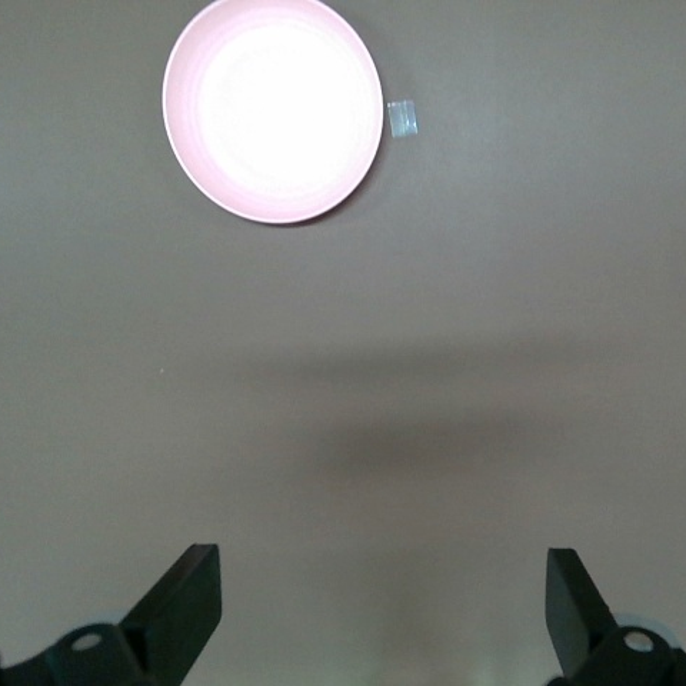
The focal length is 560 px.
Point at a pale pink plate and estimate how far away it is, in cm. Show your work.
Pixel: (275, 106)
Opposite edges: (163, 111), (382, 111)
Apparent size = 382 - 163 = 219 px
True size ≈ 19.6 cm
Distance = focal length * true size / apparent size = 560 * 19.6 / 219 = 50.1 cm
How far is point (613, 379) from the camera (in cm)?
57.1
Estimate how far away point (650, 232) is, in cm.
54.0
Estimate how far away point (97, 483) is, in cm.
59.9
